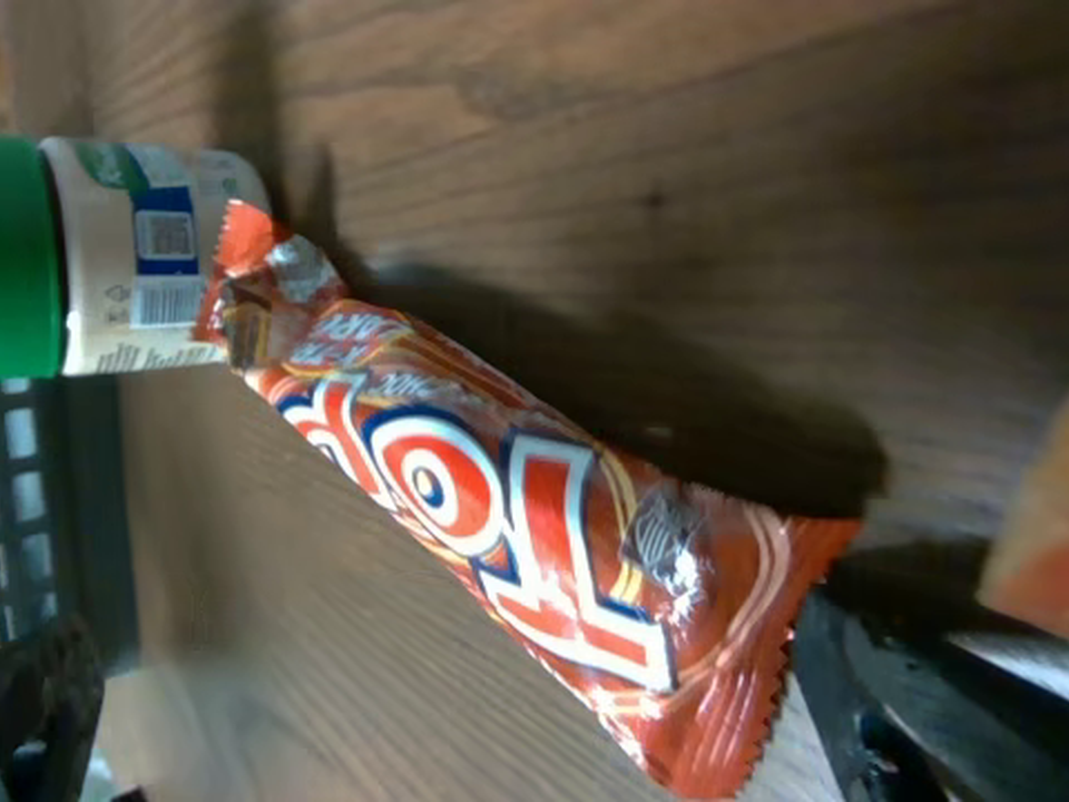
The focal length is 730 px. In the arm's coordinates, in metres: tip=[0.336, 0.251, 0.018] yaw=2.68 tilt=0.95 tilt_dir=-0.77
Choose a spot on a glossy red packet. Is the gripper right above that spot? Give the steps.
Glossy red packet: at (640, 575)
Where the gripper would land: (528, 628)
Error right in the picture ≈ 0.017 m
Error up in the picture ≈ 0.014 m
Picture right, in the arm's axes = (cos(yaw), sin(yaw)) = (cos(2.68), sin(2.68)) = (-0.895, 0.445)
Picture up, in the arm's axes = (-sin(yaw), cos(yaw)) = (-0.445, -0.895)
Move = error right × picture right + error up × picture up = 0.017 × (-0.895, 0.445) + 0.014 × (-0.445, -0.895) = (-0.021, -0.005) m
Target = tip + move = (0.336, 0.251) + (-0.021, -0.005) = (0.315, 0.246) m
Length of the move = √((-0.021)² + (-0.005)²) = 0.022 m
Lined up (within 0.02 m)? 0.022 ≥ 0.02, so no
